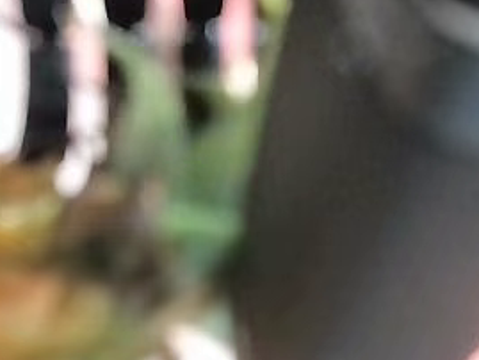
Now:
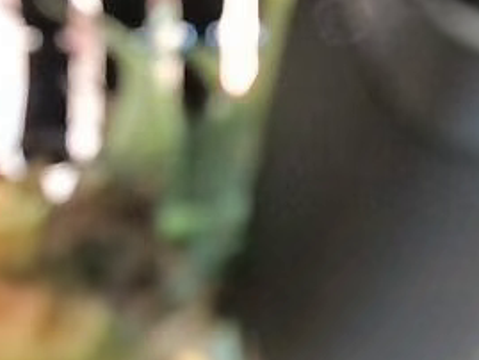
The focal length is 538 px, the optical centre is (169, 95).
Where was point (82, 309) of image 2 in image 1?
moved
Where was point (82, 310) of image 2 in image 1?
moved
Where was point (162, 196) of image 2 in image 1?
moved
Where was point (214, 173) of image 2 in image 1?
moved
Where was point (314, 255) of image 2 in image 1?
on the gripper
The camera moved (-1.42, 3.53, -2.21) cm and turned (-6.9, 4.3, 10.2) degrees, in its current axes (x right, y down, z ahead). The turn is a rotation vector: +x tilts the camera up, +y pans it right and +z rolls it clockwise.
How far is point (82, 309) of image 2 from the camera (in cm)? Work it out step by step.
In image 1: it moved, so can't triangulate
Depth by eye ≈ 8.5 cm
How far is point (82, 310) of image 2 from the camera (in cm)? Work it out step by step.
In image 1: it moved, so can't triangulate
Depth by eye ≈ 8.5 cm
